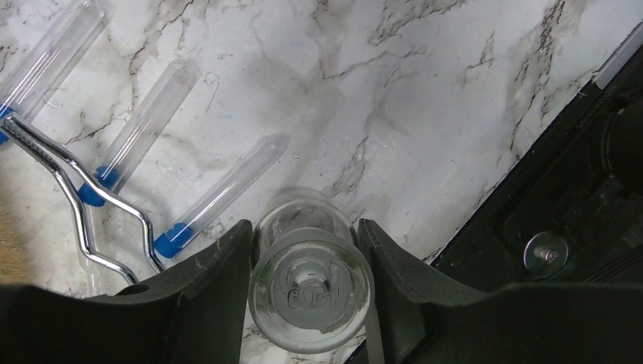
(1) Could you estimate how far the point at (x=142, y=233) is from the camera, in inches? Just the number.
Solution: 7
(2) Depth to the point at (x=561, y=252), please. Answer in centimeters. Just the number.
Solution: 20
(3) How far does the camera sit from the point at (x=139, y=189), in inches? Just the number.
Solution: 7
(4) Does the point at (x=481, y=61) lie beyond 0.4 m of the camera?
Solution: Nope.
